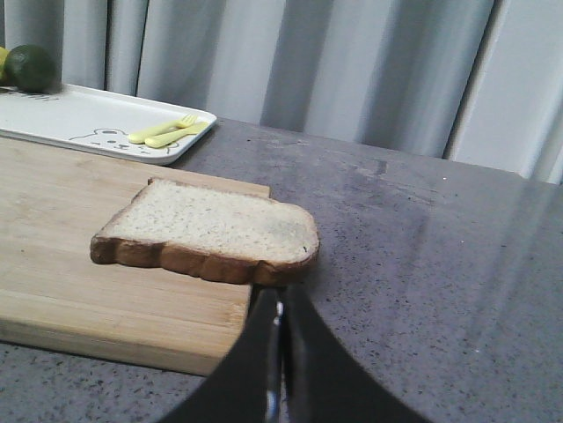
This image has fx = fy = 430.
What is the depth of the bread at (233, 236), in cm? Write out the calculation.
Physical size ≈ 13.5 cm
Edges: (112, 218), (318, 250)
Size in the image = √((318 − 112)² + (250 − 218)²) = 208 px
Depth = focal length × physical size ÷ size in the image = 430 × 13.5 ÷ 208 = 27.9 cm
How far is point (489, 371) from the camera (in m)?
0.26
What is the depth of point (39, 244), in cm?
26.8
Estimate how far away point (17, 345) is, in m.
0.21
